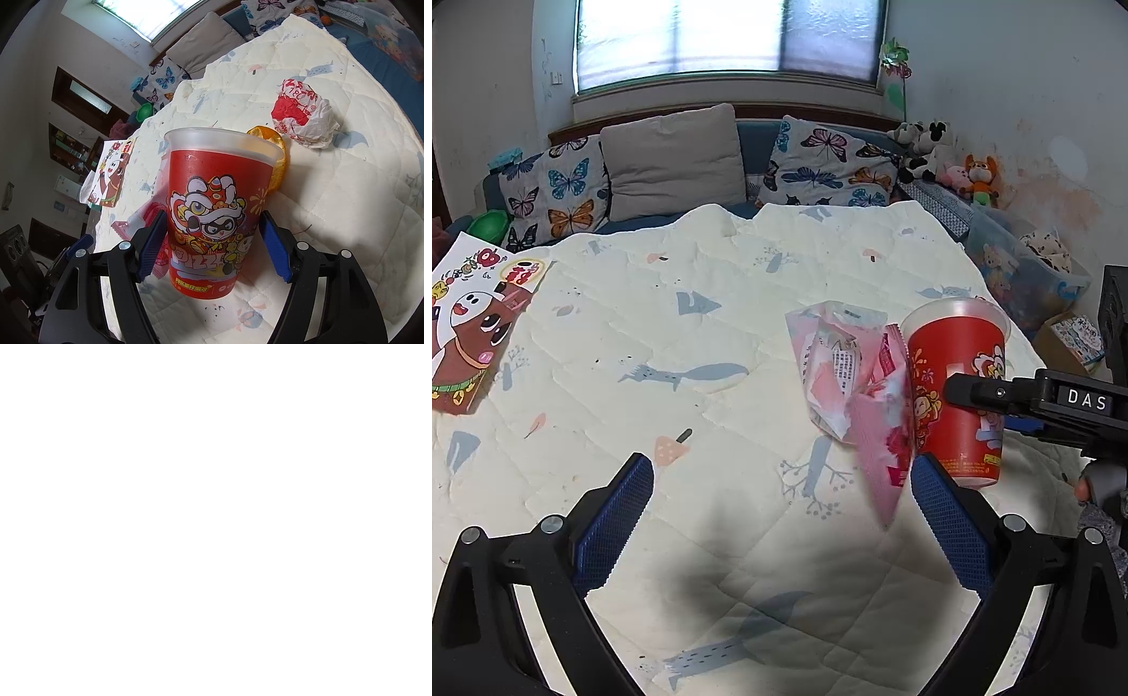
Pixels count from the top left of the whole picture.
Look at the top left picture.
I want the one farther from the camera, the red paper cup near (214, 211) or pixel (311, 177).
pixel (311, 177)
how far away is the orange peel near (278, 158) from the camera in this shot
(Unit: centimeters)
Maybe 10.3 cm.
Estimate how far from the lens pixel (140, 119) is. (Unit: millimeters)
It's roughly 1667 mm from the lens.
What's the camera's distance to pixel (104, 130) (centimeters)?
240.8 cm from the camera.
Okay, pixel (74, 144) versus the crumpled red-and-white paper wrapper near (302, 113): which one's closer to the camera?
That's the crumpled red-and-white paper wrapper near (302, 113).
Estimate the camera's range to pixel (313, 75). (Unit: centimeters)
15.9 cm from the camera.
